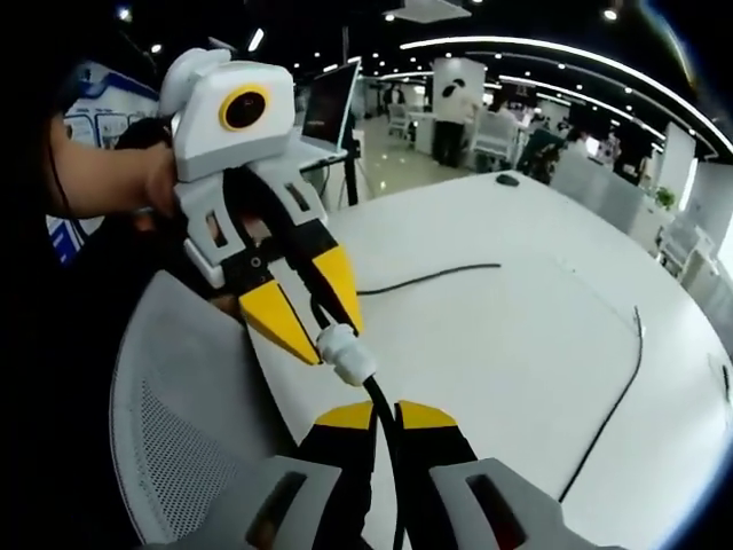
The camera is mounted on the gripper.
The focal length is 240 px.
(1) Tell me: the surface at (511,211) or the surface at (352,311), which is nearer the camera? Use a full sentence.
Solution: Between the surface at (511,211) and the surface at (352,311), the one more in the foreground is the surface at (352,311).
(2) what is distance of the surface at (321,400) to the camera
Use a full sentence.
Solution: The z-distance from the camera to the surface at (321,400) is 26.2 cm.
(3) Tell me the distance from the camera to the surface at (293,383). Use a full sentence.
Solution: Seen from the camera, the surface at (293,383) lies at a depth of 27.8 cm.
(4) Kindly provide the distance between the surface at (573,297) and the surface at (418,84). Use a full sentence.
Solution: A string stretched from the surface at (573,297) to the surface at (418,84) would measure 600.1 cm.
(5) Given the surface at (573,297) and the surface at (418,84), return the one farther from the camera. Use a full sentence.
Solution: Of the pair the surface at (573,297) and the surface at (418,84), the one farther out is the surface at (418,84).
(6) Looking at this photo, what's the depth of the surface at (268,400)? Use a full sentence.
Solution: The surface at (268,400) lies at roughly 27.8 cm from the camera.
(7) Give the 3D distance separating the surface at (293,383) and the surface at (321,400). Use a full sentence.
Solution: Going straight from the surface at (293,383) to the surface at (321,400) covers 4.4 cm.
